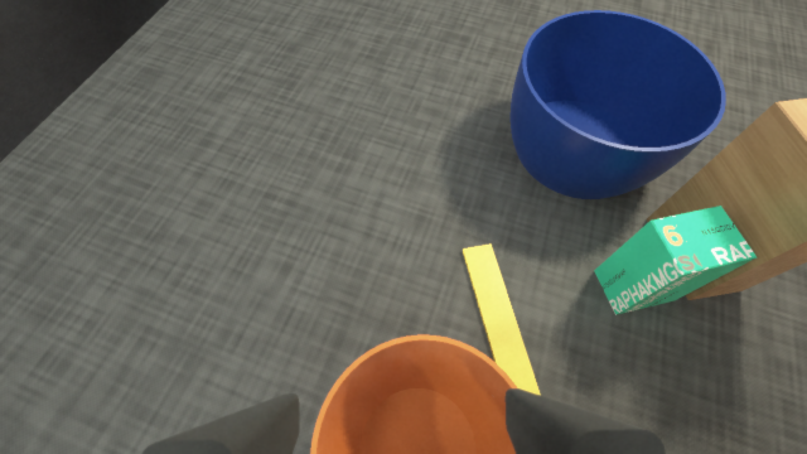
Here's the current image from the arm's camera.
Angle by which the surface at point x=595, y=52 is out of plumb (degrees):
6 degrees
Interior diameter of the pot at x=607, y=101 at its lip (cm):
13.3 centimeters
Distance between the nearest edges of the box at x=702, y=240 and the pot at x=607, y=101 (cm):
4.2 centimeters
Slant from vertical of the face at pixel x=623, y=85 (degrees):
14 degrees
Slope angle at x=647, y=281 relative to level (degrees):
90 degrees
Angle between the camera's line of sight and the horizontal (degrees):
62 degrees
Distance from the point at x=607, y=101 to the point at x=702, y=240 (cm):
18.8 centimeters
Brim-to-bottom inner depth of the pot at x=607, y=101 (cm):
7.8 centimeters
